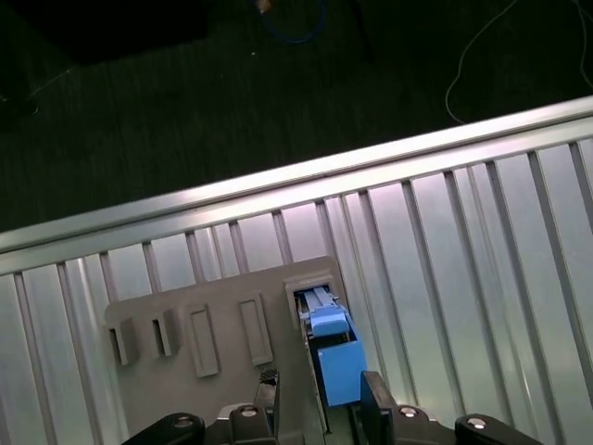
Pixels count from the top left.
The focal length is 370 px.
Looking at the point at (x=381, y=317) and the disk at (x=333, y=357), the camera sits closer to the disk at (x=333, y=357).
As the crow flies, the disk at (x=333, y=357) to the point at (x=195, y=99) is 45 inches.
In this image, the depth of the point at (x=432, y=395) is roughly 13 inches.
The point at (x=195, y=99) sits 46 inches from the camera.
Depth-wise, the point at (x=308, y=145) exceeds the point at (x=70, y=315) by 33 inches.
